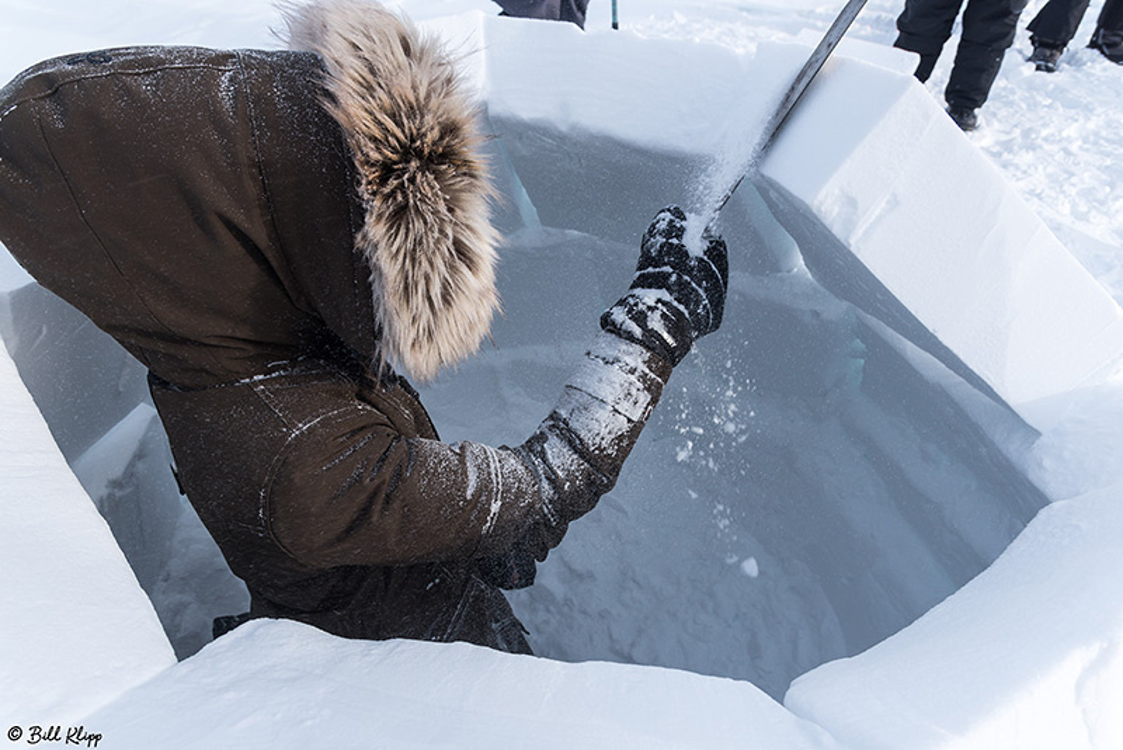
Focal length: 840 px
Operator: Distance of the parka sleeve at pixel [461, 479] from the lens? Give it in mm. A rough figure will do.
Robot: 903 millimetres.
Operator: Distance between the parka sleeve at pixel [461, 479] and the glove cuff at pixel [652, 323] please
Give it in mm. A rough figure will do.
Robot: 324 millimetres.
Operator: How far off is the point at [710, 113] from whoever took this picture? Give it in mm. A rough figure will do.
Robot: 1339 millimetres.
